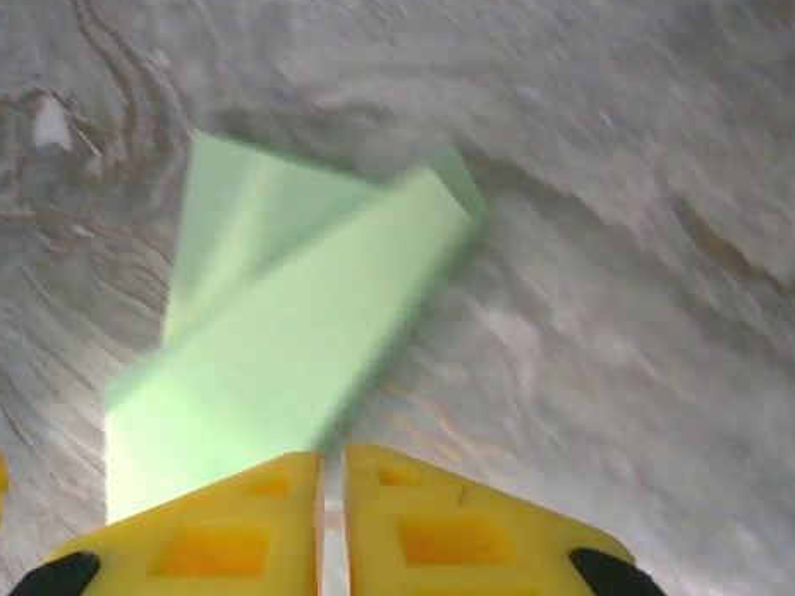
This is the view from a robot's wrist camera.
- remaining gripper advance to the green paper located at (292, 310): 68 mm.
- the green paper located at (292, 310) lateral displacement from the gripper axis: 9 mm left.
